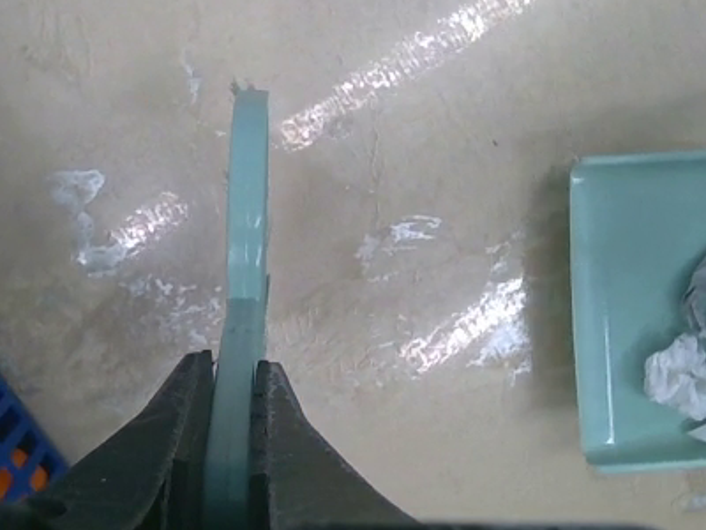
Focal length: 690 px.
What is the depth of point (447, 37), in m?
0.335
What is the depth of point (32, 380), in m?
0.366
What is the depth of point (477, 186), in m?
0.344
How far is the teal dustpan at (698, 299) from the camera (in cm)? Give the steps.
Physical size ~ 15.2 cm
Endpoints: (698, 152), (698, 465)
Apparent size = 465 - 152 = 313 px
Depth = focal length * physical size / apparent size = 690 * 15.2 / 313 = 33.5 cm
